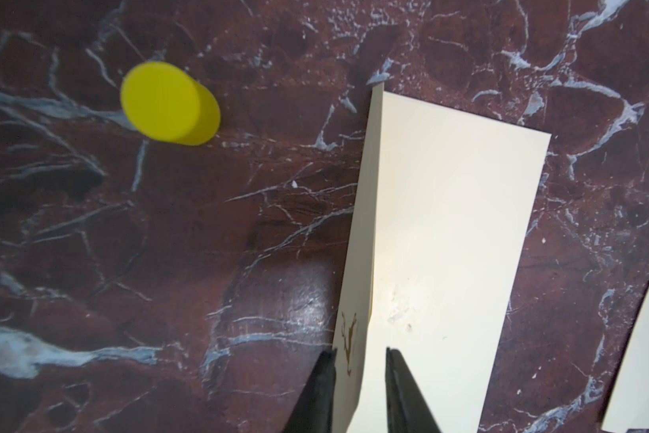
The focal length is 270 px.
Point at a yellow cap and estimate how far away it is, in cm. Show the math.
Location: (170, 103)
Opposite edges: (147, 136), (190, 77)
Span in pixels = √((190 - 147)² + (136 - 77)²) = 73 px
Real span ≈ 2.5 cm
Depth = focal length × real span / span in pixels = 270 × 2.5 / 73 = 9.2 cm
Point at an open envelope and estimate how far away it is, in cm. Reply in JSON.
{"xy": [444, 241], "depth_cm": 15.4}
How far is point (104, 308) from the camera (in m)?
0.12
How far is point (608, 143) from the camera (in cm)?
17.0
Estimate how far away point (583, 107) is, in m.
0.16
